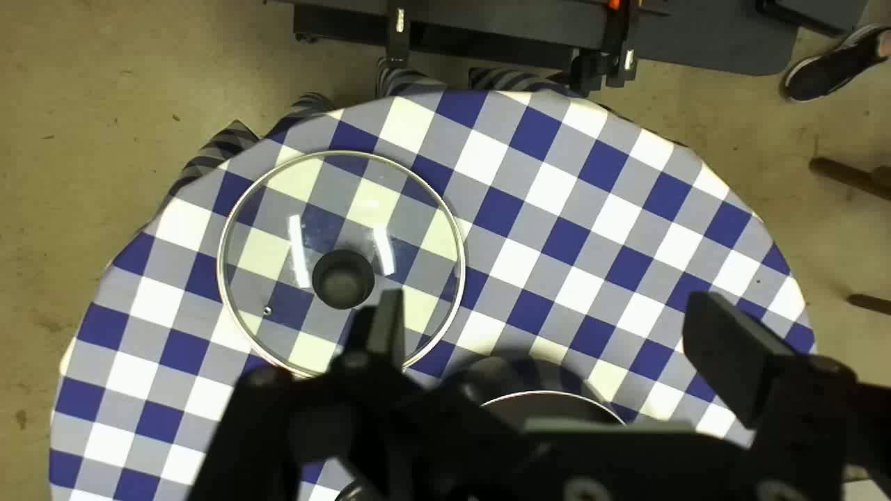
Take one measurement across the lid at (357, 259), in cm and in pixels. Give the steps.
Physical size ≈ 24.7 cm
Edges: (217, 274), (463, 249)
Apparent size = sqrt((463 - 217)^2 + (274 - 249)^2) = 247 px
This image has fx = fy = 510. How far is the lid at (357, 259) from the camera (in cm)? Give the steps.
Distance from the camera = focal length * physical size / apparent size = 510 * 24.7 / 247 = 51.0 cm
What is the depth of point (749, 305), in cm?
58.6
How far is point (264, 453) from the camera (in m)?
0.087
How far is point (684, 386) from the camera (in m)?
0.605
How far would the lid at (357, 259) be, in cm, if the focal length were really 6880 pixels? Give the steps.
Distance from the camera = focal length * physical size / apparent size = 6880 * 24.7 / 247 = 688.0 cm
